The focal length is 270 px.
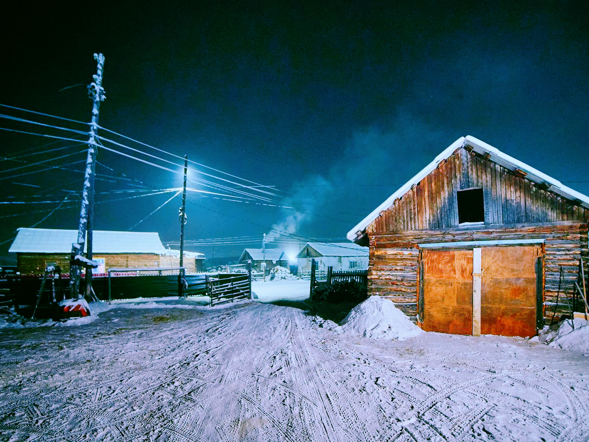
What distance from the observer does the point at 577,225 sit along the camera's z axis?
730cm

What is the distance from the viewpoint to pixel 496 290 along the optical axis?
8.26 meters

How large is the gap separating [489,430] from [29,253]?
4398 centimetres

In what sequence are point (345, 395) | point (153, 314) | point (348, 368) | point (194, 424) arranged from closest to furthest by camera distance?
point (194, 424), point (345, 395), point (348, 368), point (153, 314)

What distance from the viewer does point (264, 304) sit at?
1657cm

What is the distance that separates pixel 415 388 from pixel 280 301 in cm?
1332

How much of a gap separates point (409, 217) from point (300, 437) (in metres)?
7.90

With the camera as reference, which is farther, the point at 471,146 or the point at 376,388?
the point at 471,146

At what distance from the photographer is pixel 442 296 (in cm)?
899

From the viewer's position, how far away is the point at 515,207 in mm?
8038

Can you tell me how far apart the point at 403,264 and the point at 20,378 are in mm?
10443

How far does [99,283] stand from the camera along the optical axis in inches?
641

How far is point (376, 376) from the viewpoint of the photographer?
5443mm

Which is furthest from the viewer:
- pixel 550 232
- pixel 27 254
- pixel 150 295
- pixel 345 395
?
pixel 27 254

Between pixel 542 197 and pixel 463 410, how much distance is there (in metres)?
7.23

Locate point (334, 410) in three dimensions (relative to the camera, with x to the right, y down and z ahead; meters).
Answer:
(0.66, 3.03, 4.20)

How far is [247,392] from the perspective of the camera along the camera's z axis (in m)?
4.89

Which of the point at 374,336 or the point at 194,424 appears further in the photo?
the point at 374,336

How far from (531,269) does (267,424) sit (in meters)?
8.87

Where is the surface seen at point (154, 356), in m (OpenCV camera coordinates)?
(-3.57, 3.51, 7.07)

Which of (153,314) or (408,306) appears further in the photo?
(153,314)

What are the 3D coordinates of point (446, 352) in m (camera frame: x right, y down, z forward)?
(4.06, 3.49, 6.80)

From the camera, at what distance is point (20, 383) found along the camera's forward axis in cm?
544
